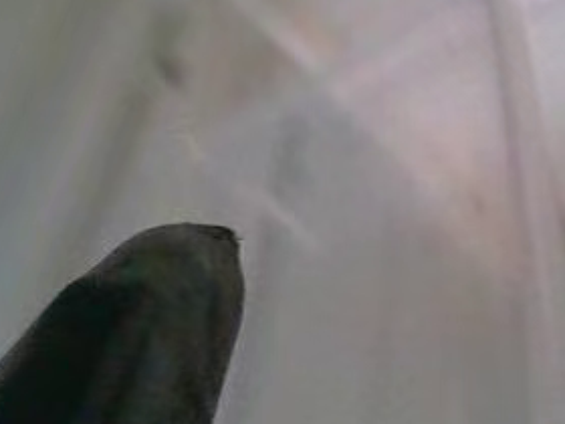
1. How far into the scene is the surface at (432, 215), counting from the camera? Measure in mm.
Roughly 337 mm from the viewpoint.
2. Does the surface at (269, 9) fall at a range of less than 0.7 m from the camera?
yes
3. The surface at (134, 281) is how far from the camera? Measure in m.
Somewhere near 0.081 m.
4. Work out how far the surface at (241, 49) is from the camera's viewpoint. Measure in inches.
It's roughly 11.6 in from the lens.
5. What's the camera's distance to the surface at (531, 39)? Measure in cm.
Around 27.5 cm.
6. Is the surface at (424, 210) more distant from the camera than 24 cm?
yes
